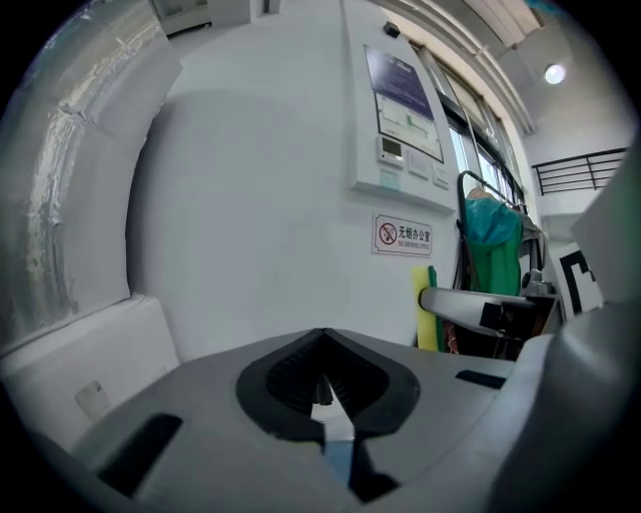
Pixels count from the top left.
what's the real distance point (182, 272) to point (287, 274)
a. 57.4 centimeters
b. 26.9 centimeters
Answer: b.
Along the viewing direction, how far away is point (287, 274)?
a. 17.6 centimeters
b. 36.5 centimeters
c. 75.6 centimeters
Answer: b.
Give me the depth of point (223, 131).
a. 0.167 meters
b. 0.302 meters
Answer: b.
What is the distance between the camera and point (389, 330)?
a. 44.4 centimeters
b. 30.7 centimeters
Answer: a.
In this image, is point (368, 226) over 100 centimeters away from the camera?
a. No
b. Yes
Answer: a.
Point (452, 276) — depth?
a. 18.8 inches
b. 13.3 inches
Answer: a.
